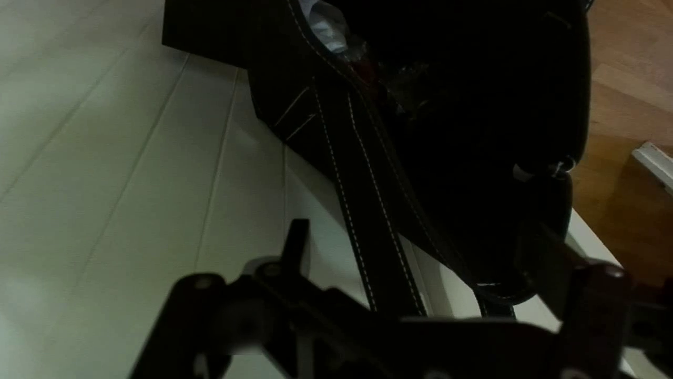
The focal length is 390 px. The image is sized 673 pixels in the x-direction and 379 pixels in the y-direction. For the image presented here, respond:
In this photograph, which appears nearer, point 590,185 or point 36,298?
point 36,298

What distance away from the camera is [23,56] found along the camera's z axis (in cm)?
49.0

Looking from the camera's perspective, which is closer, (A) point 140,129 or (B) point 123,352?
(B) point 123,352

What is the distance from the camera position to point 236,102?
59.5 centimetres

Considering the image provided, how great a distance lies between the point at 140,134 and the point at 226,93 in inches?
6.66

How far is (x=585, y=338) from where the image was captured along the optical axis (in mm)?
81

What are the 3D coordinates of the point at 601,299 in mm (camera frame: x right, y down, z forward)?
(64, 27, 95)

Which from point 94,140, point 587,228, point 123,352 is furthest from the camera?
point 587,228

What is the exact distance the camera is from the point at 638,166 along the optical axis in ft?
4.955

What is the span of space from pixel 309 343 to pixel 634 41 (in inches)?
58.62

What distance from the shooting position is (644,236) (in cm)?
179.8

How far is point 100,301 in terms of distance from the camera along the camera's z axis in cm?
31.3

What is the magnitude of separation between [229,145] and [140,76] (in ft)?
0.570

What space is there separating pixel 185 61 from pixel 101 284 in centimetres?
41.9

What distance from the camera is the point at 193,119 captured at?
52.7cm

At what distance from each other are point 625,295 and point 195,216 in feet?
1.261

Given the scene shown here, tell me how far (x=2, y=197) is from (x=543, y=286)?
431mm

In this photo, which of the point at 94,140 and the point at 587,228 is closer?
the point at 94,140

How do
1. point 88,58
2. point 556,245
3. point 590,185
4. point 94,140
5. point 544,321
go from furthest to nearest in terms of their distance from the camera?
point 590,185, point 88,58, point 544,321, point 94,140, point 556,245

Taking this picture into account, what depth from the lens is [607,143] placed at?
142.1 centimetres

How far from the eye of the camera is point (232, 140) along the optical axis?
0.526 m

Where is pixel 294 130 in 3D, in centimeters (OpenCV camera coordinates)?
(-5.9, -7.9, 50.4)

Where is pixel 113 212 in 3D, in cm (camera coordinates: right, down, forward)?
(-22.1, 2.1, 37.7)
